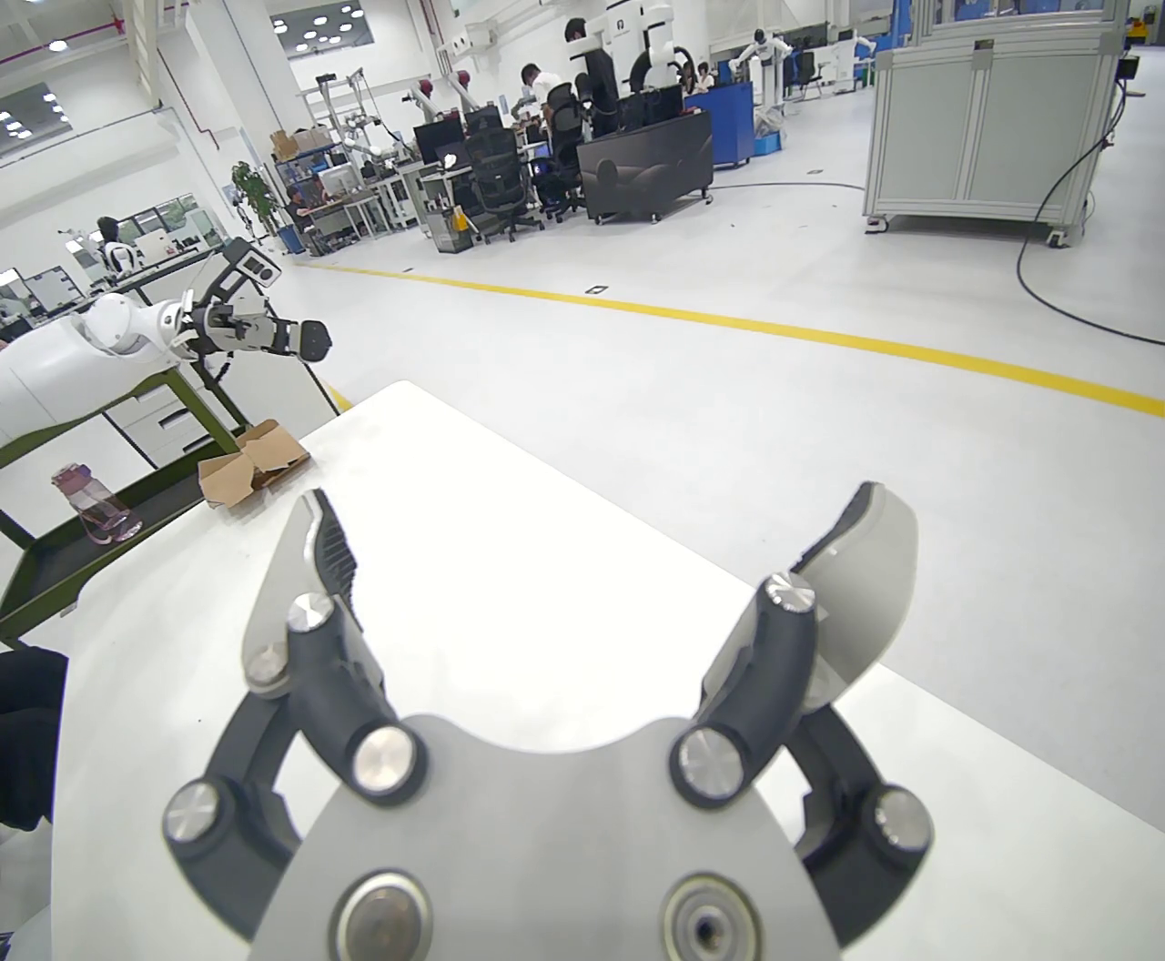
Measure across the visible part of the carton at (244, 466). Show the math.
Actual span ≈ 14.0 cm
Endpoints: (203, 494), (291, 436)
Span in pixels = √((291 − 203)² + (494 − 436)²) = 105 px
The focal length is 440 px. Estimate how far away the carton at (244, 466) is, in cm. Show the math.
Depth = focal length × actual span ÷ span in pixels = 440 × 14.0 ÷ 105 = 58.7 cm
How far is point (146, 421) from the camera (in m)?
1.236
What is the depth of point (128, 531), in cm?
82.9
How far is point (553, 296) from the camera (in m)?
2.559
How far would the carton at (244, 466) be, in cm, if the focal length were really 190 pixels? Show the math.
Depth = focal length × actual span ÷ span in pixels = 190 × 14.0 ÷ 105 = 25.3 cm
